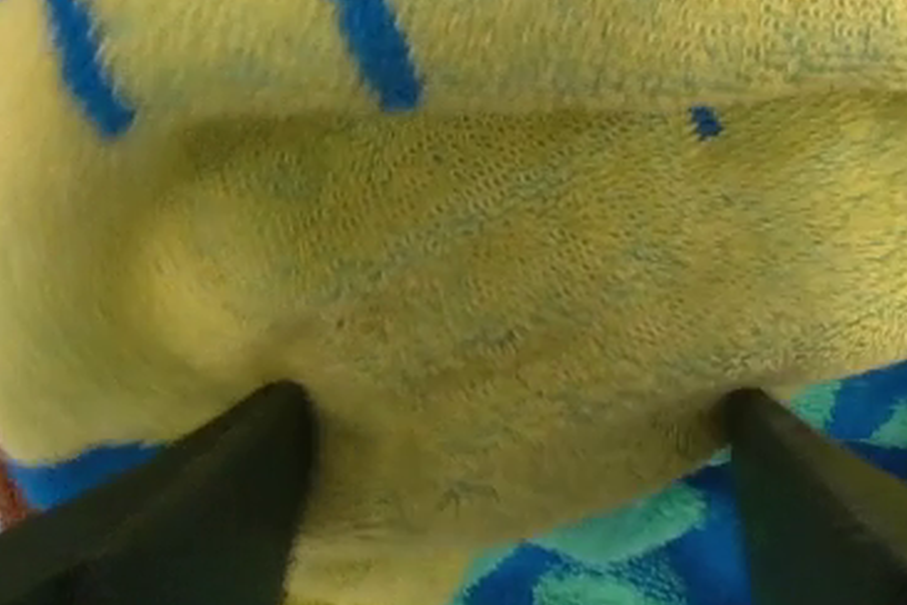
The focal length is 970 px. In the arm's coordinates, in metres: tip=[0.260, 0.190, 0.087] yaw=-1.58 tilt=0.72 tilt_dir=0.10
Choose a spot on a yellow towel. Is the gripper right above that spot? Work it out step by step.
Yellow towel: pixel (516, 48)
Going straight down, the gripper lands at: (515, 407)
Error right in the image ≈ 0.007 m
Error up in the image ≈ 0.050 m
Image right, in the arm's axes = (cos(yaw), sin(yaw)) = (cos(-1.58), sin(-1.58)) = (-0.009, -1.000)
Image up, in the arm's axes = (-sin(yaw), cos(yaw)) = (1.000, -0.009)
Move = error right × image right + error up × image up = 0.007 × (-0.009, -1.000) + 0.050 × (1.000, -0.009) = (0.050, -0.007) m
New position = tip + move = (0.260, 0.190) + (0.050, -0.007) = (0.310, 0.183) m
Length of the move = √(0.050² + (-0.007)²) = 0.050 m
Lined up (within 0.02 m)? 0.050 ≥ 0.02, so no
